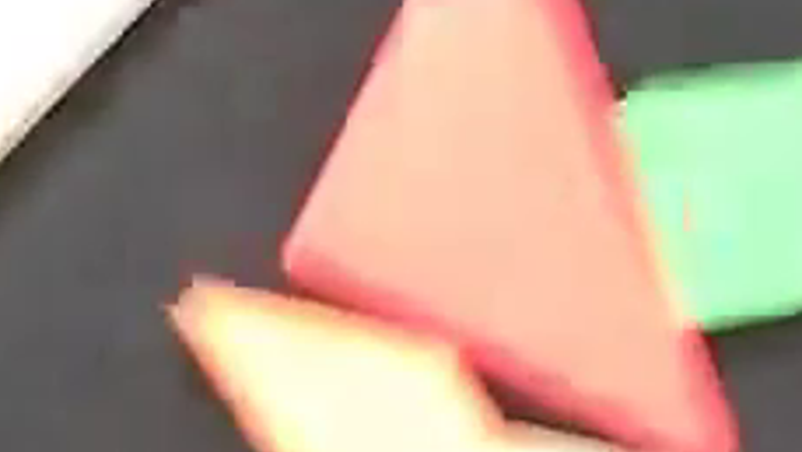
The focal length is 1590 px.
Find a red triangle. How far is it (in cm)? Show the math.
Location: (474, 211)
Endpoints: (289, 269), (618, 148)
Apparent size = √((618 - 289)² + (269 - 148)²) = 351 px
Physical size ≈ 4.9 cm
Distance = focal length × physical size / apparent size = 1590 × 4.9 / 351 = 22.2 cm
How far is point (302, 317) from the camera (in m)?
0.210
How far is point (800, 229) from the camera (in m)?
0.228
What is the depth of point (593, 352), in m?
0.217
